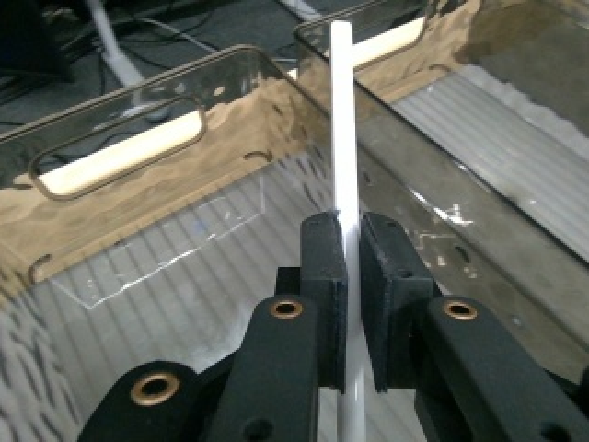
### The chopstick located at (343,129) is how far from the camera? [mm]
Roughly 118 millimetres

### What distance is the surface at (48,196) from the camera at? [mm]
Roughly 197 millimetres

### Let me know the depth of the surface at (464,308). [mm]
Roughly 70 millimetres

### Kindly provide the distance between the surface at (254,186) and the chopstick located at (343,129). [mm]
Roughly 134 millimetres

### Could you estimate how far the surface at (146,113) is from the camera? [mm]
Roughly 196 millimetres

